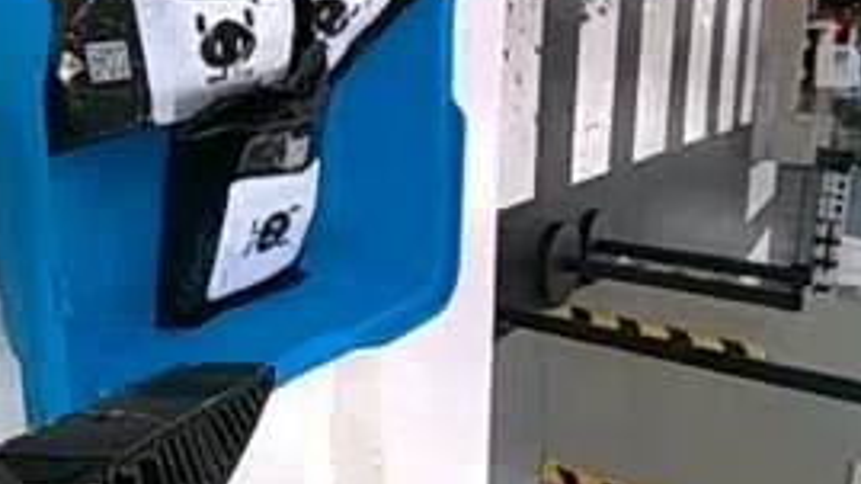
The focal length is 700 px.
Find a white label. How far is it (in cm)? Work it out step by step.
Pixel: (212, 40)
Opposite edges: (146, 53), (290, 43)
Span in pixels = sqrt((290 - 146)**2 + (53 - 43)**2) = 144 px
Physical span ~ 6.1 cm
Distance from the camera = focal length * physical span / span in pixels = 700 * 6.1 / 144 = 29.7 cm
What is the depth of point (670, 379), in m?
2.450
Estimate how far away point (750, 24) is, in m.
5.580
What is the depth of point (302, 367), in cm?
31.9
